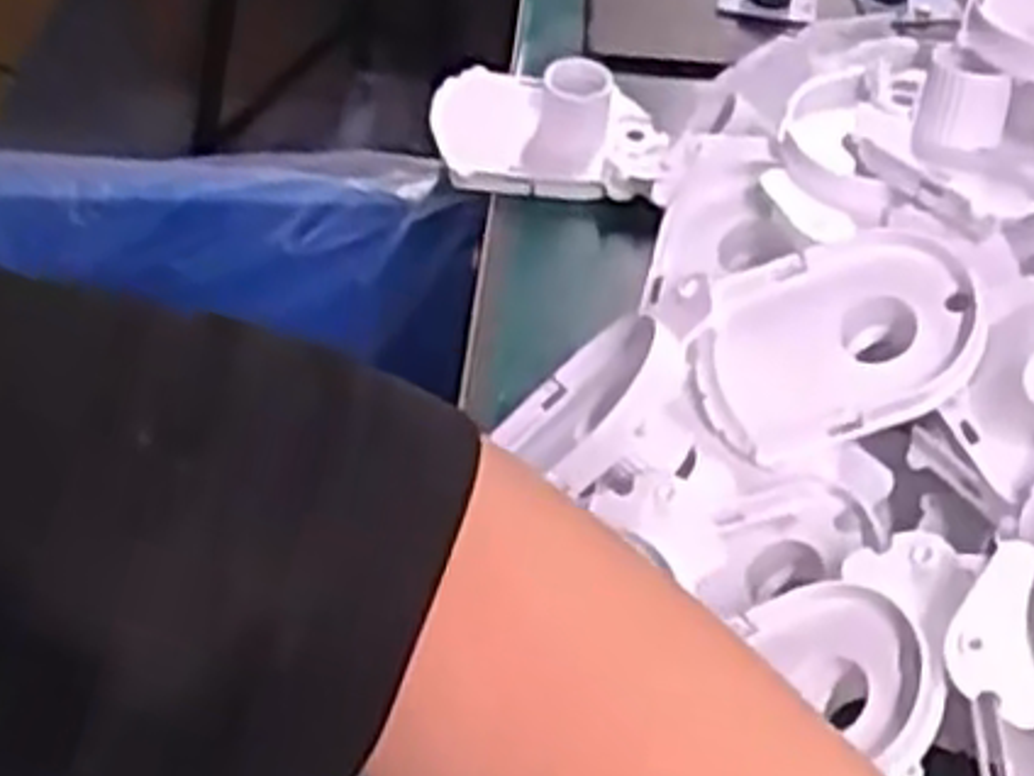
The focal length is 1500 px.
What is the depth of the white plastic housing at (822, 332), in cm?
46.3
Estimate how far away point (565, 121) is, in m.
0.58
